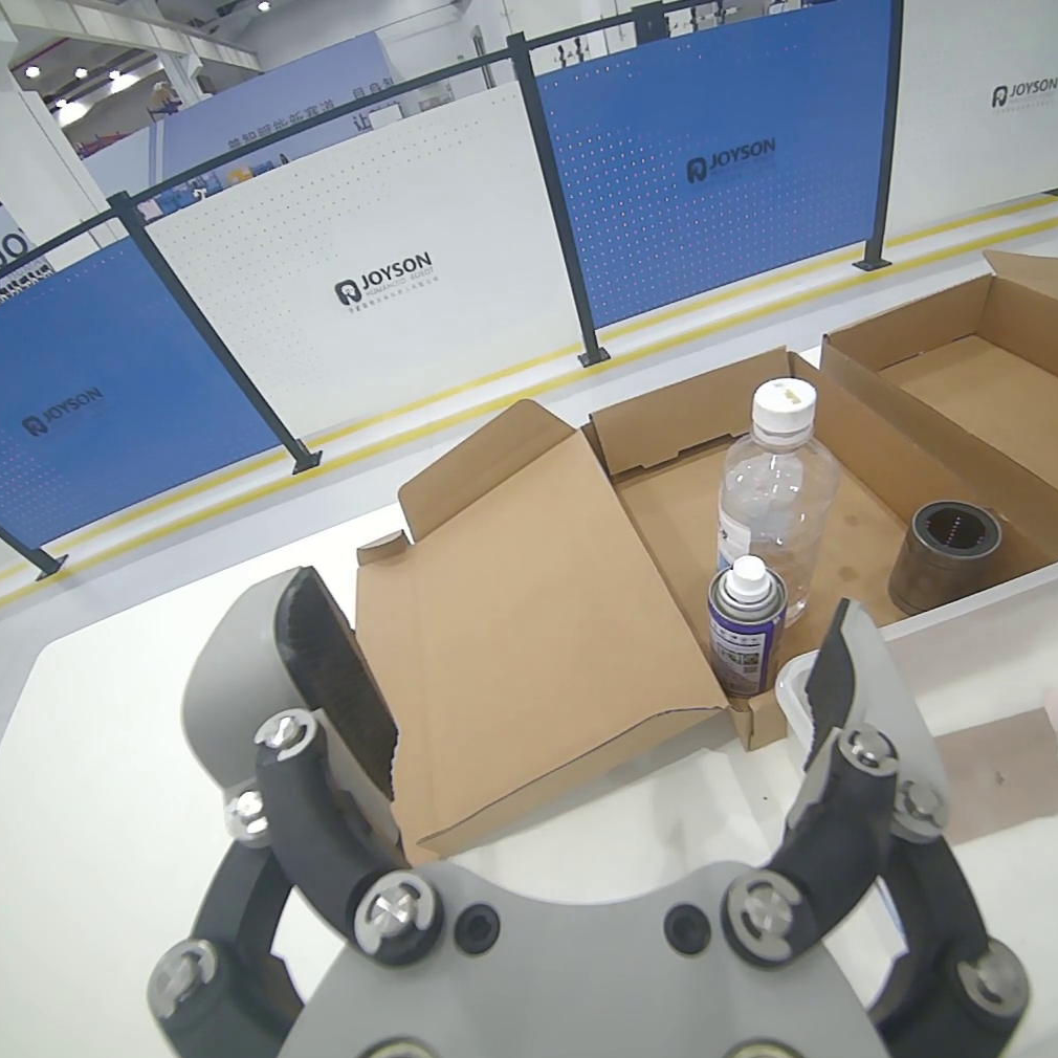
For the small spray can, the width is 3.9 cm.
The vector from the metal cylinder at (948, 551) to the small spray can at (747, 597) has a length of 14.0 cm.
